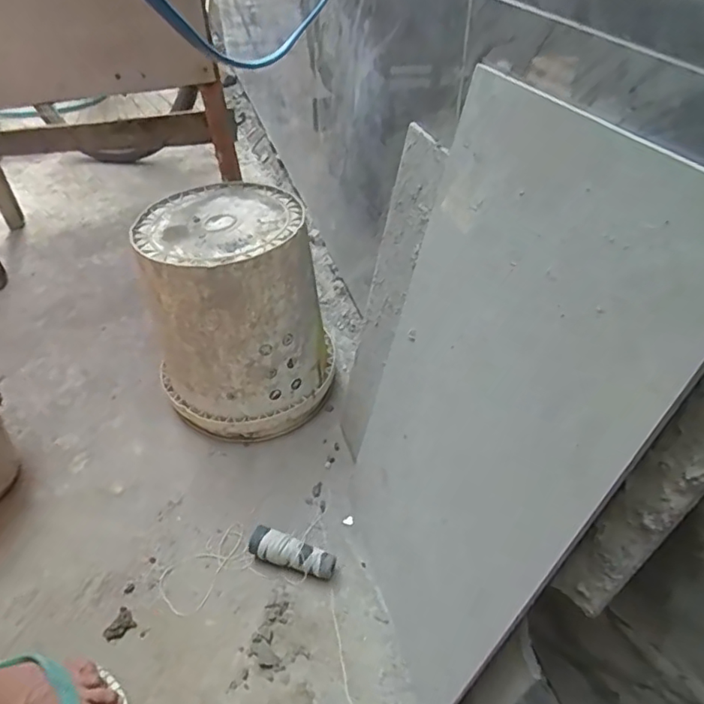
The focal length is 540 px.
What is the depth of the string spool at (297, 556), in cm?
74.8
